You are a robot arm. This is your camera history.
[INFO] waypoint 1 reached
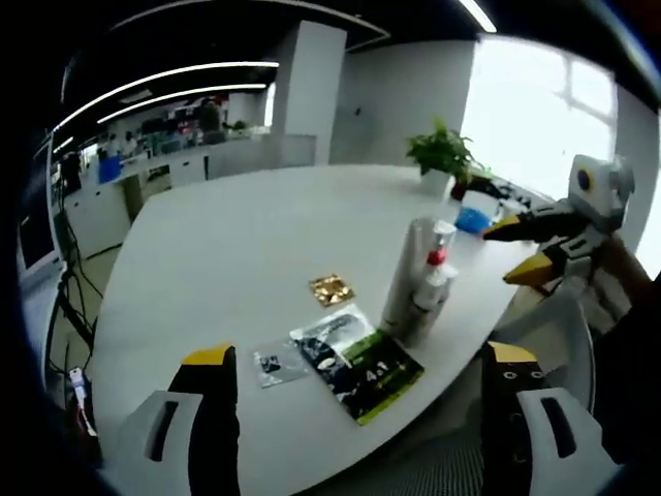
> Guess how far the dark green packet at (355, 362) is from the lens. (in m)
0.262
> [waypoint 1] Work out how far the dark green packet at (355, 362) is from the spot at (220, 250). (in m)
0.372
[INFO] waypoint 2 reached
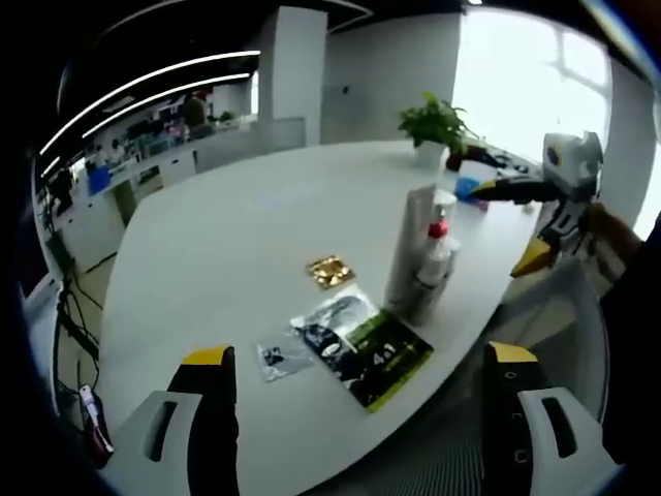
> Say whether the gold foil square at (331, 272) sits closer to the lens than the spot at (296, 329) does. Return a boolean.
false
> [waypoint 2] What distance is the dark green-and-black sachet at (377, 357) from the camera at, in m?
0.246
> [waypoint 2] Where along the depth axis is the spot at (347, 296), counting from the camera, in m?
0.325
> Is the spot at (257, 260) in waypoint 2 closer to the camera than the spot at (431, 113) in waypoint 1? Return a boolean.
true
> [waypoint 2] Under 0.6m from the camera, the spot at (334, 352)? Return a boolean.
true
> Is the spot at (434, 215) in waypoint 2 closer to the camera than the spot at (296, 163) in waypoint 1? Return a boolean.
true
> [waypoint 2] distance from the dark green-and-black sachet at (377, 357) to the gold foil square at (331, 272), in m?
0.165
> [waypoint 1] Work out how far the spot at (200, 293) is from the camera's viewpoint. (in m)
0.315
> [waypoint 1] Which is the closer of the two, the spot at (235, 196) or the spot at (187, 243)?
spot at (187, 243)
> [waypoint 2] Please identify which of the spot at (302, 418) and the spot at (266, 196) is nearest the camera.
spot at (302, 418)
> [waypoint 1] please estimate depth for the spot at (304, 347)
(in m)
0.272
